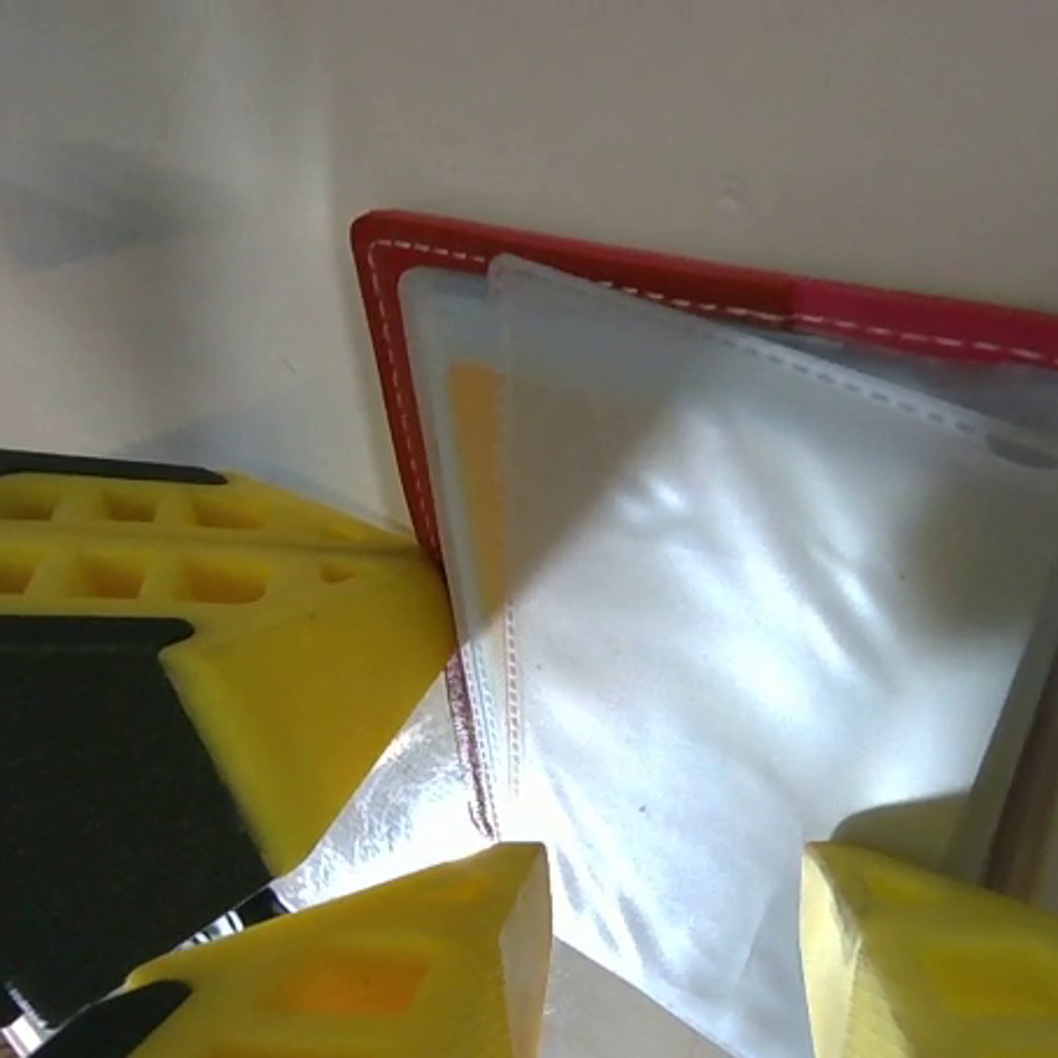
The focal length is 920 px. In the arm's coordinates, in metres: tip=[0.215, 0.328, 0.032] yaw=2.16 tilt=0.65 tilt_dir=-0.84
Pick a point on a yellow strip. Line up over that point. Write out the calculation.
Yellow strip: at (478, 455)
Spot straight below the gripper: (763, 796)
Offset right in the picture ≈ -0.041 m
Offset up in the picture ≈ 0.031 m
Picture right, in the arm's axes = (cos(yaw), sin(yaw)) = (cos(2.16), sin(2.16)) = (-0.556, 0.831)
Picture up, in the arm's axes = (-sin(yaw), cos(yaw)) = (-0.831, -0.556)
Move = offset right * picture right + offset up * picture up = -0.041 * (-0.556, 0.831) + 0.031 * (-0.831, -0.556) = (-0.003, -0.051) m
Target = tip + move = (0.215, 0.328) + (-0.003, -0.051) = (0.212, 0.277) m
Length of the move = sqrt((-0.003)^2 + (-0.051)^2) = 0.051 m
Lined up before moving (within 0.02 m)? 0.051 >= 0.02, so no
